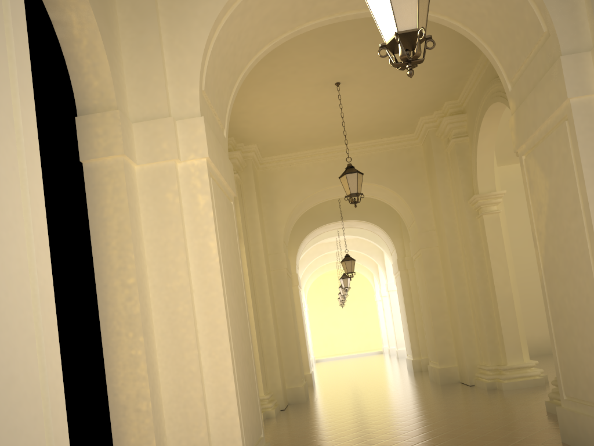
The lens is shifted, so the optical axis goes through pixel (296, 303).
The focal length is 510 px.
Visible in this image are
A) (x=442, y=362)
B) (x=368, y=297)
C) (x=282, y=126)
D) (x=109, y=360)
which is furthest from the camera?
(x=368, y=297)

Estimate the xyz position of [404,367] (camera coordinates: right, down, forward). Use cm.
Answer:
(422, 251, 2002)

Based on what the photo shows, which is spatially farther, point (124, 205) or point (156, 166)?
point (156, 166)

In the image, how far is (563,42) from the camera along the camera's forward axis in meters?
4.95

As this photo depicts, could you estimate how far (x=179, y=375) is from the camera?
194 inches

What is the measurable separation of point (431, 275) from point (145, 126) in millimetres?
9705

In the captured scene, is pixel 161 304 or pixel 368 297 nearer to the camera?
pixel 161 304

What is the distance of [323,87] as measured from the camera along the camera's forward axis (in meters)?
10.3

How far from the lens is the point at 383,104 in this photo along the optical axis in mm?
11407

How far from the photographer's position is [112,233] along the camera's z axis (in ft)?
15.6

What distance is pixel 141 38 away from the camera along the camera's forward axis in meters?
5.17

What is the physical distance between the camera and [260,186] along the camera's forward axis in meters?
13.8

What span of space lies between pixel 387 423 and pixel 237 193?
6.42 meters

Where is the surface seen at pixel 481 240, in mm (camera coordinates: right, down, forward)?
(4190, -1437, 11522)

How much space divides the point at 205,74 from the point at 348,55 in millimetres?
4723

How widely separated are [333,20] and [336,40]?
2.34 m

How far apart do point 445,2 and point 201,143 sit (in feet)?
11.5

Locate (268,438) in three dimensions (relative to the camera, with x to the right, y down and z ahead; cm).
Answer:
(-50, 236, 890)

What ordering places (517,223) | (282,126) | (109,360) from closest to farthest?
(109,360) < (282,126) < (517,223)

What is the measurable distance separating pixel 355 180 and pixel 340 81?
206 cm

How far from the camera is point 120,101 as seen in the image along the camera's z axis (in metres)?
4.93

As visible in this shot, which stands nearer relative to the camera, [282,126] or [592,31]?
[592,31]

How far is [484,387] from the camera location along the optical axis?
11.3 m
